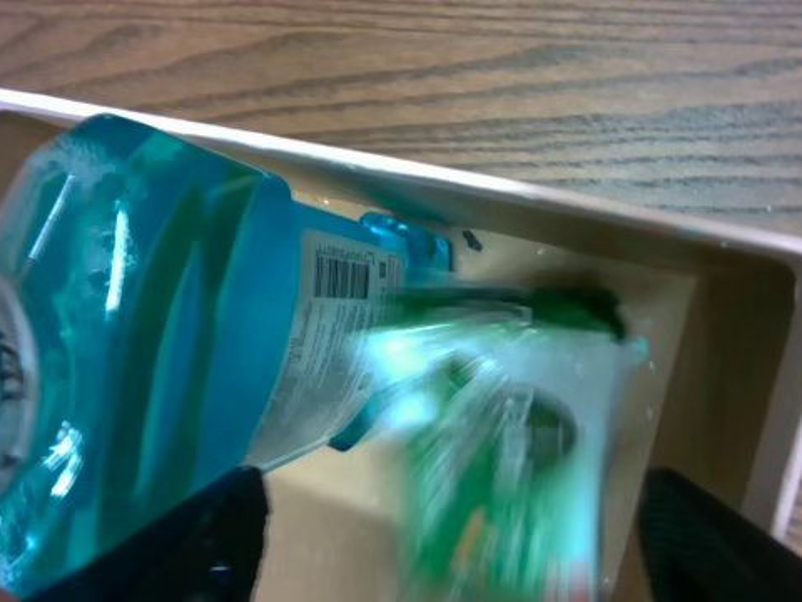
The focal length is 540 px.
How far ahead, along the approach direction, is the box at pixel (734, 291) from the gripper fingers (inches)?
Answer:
3.4 in
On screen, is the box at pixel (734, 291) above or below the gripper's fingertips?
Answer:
Above
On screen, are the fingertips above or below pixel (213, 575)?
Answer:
Above
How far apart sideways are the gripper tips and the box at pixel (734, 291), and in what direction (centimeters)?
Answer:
9.2 cm right
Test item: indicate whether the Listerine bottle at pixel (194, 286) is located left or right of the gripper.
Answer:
Left
